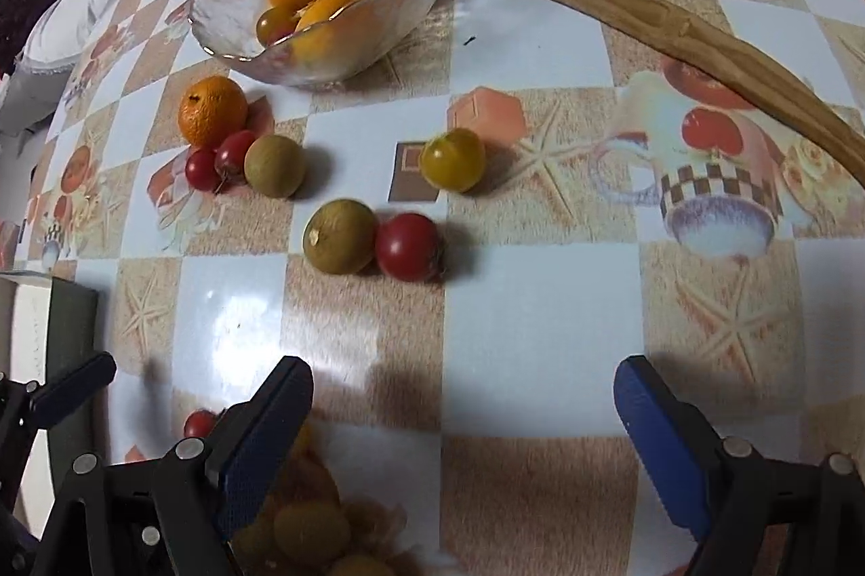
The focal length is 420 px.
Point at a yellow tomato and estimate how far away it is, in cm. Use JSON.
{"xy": [452, 160], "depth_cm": 13.3}
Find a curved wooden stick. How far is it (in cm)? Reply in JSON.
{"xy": [710, 51], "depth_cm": 13.4}
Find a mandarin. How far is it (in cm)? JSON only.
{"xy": [213, 119], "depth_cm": 15.9}
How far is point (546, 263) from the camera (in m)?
0.137
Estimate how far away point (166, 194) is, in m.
0.184
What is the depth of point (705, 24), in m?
0.139
